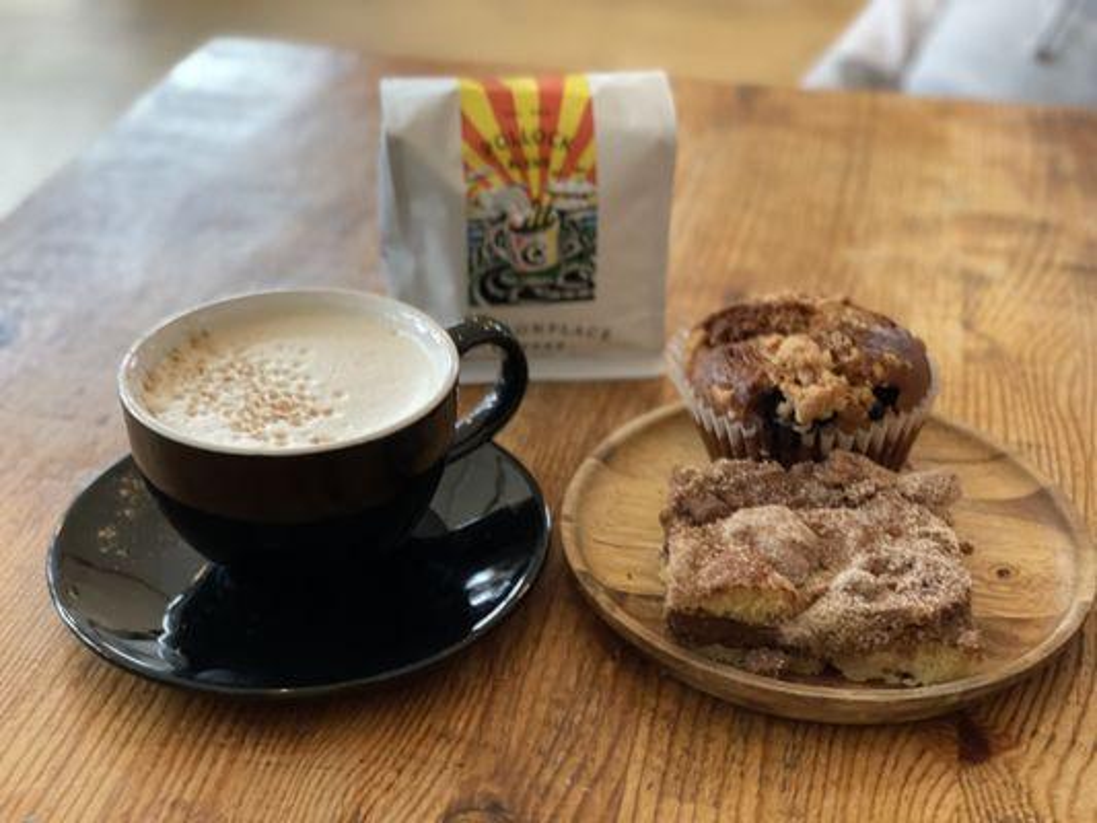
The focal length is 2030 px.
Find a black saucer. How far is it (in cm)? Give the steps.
Pixel: (299, 605)
Opposite edges: (56, 605), (538, 568)
Span in the image = √((538 − 56)² + (605 − 568)²) = 483 px
Physical span ≈ 15.4 cm
Distance from the camera = focal length × physical span ÷ span in the image = 2030 × 15.4 ÷ 483 = 64.7 cm
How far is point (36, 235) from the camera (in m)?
0.891
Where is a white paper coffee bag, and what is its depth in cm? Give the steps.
Pixel: (534, 210)
Opposite edges: (381, 81), (661, 324)
Span in the image = √((661 − 381)² + (324 − 81)²) = 371 px
Physical span ≈ 14.3 cm
Distance from the camera = focal length × physical span ÷ span in the image = 2030 × 14.3 ÷ 371 = 78.2 cm
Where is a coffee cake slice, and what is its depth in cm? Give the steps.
Pixel: (820, 568)
Opposite edges: (667, 535), (968, 597)
Span in the image = √((968 − 667)² + (597 − 535)²) = 307 px
Physical span ≈ 9.4 cm
Distance from the camera = focal length × physical span ÷ span in the image = 2030 × 9.4 ÷ 307 = 62.2 cm
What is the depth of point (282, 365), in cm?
66.1
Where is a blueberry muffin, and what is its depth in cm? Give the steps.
Pixel: (803, 381)
Opposite edges: (669, 367), (933, 394)
Span in the image = √((933 − 669)² + (394 − 367)²) = 265 px
Physical span ≈ 9.2 cm
Distance from the camera = focal length × physical span ÷ span in the image = 2030 × 9.2 ÷ 265 = 70.5 cm
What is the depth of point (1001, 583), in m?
0.666
